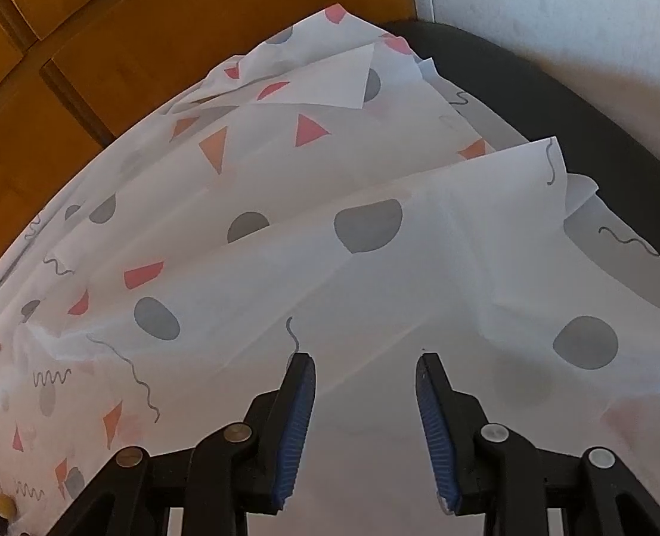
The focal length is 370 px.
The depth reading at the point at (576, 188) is 18.8 centimeters.
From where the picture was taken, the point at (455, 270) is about 15.5 centimeters away.
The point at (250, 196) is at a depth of 25.2 centimeters.
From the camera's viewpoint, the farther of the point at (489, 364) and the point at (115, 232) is the point at (115, 232).
